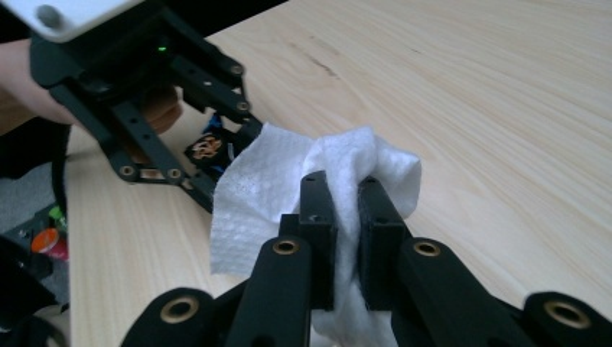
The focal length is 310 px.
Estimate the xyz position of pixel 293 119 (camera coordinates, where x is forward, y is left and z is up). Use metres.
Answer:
(0.277, 0.010, 0.048)

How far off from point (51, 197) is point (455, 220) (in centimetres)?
154.7

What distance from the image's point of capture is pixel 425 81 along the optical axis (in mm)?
276

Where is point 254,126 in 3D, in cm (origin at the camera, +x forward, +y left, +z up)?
(18.4, 3.0, 2.7)

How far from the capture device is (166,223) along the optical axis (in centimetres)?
22.9

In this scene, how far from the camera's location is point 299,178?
117 mm

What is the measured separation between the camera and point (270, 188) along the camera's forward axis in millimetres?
115

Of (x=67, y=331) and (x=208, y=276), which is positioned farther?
(x=67, y=331)

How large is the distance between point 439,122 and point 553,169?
0.079 meters

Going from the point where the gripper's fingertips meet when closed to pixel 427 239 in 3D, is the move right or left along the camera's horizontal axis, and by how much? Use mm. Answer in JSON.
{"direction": "right", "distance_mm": 19}

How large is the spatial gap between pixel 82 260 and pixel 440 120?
0.283 metres

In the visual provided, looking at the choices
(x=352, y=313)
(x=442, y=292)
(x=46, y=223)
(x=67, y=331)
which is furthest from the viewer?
(x=46, y=223)

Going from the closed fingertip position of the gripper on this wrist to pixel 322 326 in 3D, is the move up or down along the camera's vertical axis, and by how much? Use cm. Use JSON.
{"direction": "down", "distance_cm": 3.3}

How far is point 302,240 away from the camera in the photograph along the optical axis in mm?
71

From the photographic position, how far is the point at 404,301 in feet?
0.219

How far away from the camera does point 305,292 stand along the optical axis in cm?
5.5

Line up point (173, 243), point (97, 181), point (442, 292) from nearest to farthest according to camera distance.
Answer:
point (442, 292) → point (173, 243) → point (97, 181)

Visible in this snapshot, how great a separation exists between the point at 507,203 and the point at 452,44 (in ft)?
0.608

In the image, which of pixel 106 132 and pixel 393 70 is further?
pixel 393 70

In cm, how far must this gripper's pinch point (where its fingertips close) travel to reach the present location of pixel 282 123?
17.4

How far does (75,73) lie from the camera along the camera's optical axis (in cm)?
14.7

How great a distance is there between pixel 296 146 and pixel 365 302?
0.060 meters

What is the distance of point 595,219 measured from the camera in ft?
0.570

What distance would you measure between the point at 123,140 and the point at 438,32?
1.010 feet

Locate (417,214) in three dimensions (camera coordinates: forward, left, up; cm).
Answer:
(19.6, -7.0, -2.6)

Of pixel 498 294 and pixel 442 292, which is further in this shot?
pixel 498 294

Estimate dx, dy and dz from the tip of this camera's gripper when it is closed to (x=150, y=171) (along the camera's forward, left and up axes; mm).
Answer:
(53, 91, 8)
